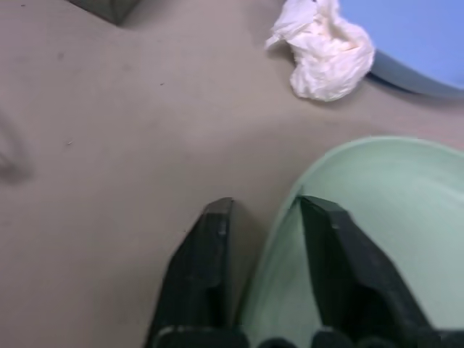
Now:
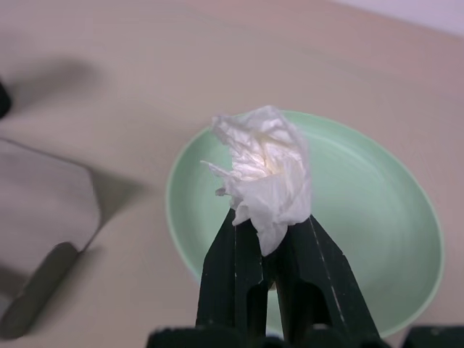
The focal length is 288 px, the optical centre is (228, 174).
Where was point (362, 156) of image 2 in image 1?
out of view
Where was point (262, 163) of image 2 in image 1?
moved
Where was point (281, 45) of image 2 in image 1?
out of view
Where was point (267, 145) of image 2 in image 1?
moved
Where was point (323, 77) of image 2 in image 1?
out of view
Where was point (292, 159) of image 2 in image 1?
moved
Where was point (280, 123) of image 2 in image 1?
moved
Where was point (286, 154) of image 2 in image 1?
moved
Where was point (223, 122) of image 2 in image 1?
moved
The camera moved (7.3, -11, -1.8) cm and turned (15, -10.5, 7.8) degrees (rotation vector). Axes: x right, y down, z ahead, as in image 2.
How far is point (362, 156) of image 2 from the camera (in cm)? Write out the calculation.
Match in image 1: out of view, so can't triangulate
Depth by eye ≈ 24.4 cm
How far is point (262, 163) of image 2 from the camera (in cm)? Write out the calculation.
Match in image 1: it moved, so can't triangulate
Depth by eye ≈ 8.5 cm
